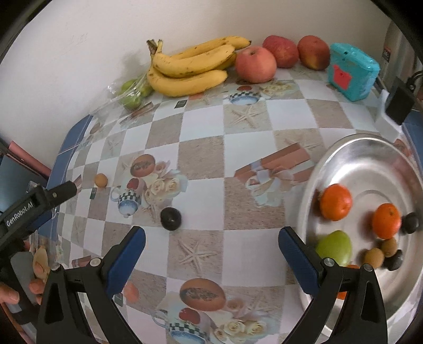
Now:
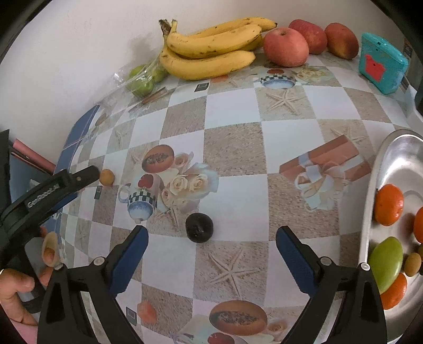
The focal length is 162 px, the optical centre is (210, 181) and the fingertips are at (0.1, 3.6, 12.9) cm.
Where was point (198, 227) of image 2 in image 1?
[169, 217]
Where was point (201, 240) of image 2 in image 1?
[172, 229]
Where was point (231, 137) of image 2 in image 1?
[199, 148]
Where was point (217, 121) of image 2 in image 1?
[189, 134]
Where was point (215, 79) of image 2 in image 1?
[192, 96]
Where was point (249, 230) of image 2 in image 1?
[208, 221]
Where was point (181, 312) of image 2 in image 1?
[158, 290]
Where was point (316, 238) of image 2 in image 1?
[264, 229]
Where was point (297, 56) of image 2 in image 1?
[263, 73]
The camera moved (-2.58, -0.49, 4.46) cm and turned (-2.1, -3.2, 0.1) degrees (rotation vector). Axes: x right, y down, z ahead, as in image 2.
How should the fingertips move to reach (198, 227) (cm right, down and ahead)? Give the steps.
Same point in image 1: (169, 217)
Lens distortion: too large to triangulate
Depth by eye: about 12.9 cm
Right of the camera = (x - centre x) * depth / focal length = (198 - 210) * 12.9 / 162 = -1.0 cm
Down from the camera = (y - centre y) * depth / focal length = (227 - 181) * 12.9 / 162 = 3.7 cm
From the fingertips = (right, down, depth) - fingertips = (-1.0, 3.7, 12.9) - (0.1, 3.6, 12.9) = (-1.1, 0.1, 0.0) cm
Between the fingers? yes
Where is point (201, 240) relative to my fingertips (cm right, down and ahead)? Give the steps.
Same point in image 1: (172, 229)
Lens distortion: too large to triangulate
Depth by eye: about 13.3 cm
Right of the camera: about -0.8 cm
Down from the camera: about 5.1 cm
From the fingertips = (right, down, depth) - fingertips = (-0.8, 5.1, 13.3) - (0.1, 3.6, 12.9) = (-0.9, 1.5, 0.4) cm
Between the fingers? maybe
